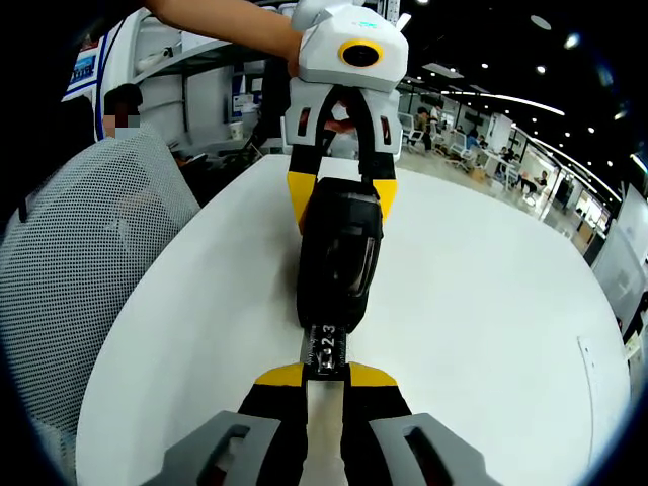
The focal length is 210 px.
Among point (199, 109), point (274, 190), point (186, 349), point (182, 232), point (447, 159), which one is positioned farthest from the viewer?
point (447, 159)

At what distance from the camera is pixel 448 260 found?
21.5 centimetres

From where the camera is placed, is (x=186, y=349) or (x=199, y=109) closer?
(x=186, y=349)

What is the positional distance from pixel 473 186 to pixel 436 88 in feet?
9.395

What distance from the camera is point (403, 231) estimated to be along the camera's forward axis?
9.64 inches

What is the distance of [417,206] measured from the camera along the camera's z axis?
0.306 m

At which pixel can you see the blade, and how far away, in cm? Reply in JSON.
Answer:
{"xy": [327, 349], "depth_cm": 12.2}

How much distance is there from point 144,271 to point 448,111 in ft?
18.732

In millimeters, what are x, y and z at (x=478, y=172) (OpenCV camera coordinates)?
(2892, -1627, 3135)

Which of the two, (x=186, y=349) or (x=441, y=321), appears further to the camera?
(x=441, y=321)

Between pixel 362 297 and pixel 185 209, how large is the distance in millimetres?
264

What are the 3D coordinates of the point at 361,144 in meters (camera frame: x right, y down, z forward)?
(0.029, -0.095, 0.162)

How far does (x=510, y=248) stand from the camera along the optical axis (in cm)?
26.2

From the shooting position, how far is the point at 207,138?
3.358 feet

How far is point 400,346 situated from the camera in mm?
139

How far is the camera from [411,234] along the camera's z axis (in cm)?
24.3

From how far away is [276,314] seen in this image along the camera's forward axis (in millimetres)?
152

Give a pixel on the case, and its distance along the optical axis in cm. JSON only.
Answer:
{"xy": [339, 254], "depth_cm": 11.2}

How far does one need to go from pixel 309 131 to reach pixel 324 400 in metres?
0.185
